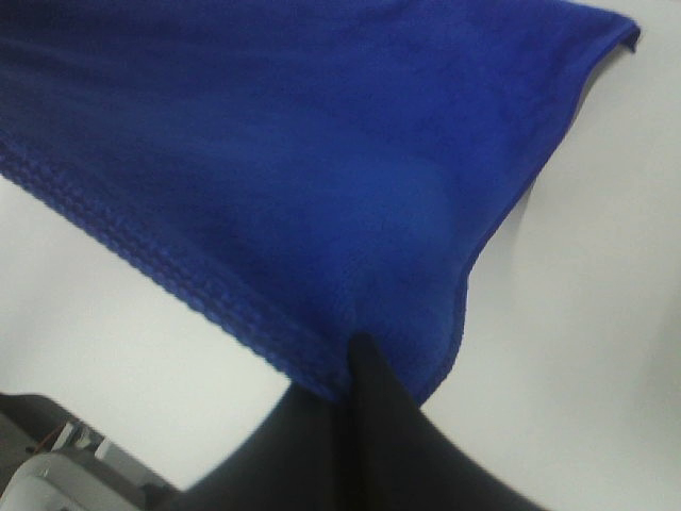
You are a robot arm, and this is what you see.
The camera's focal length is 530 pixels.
depth to the spot at pixel 522,350 ... 43 centimetres.
depth to the spot at pixel 268,405 ... 45 centimetres.
far object the spot at pixel 678,190 vs the spot at pixel 56,241 ... The spot at pixel 56,241.
the spot at pixel 584,428 depth (from camera) ... 41 centimetres.
the spot at pixel 20,236 z distance from camera ... 52 centimetres.
dist the spot at pixel 20,236 to the spot at pixel 584,428 ... 53 centimetres.
the spot at pixel 3,353 depth (from camera) ... 50 centimetres.
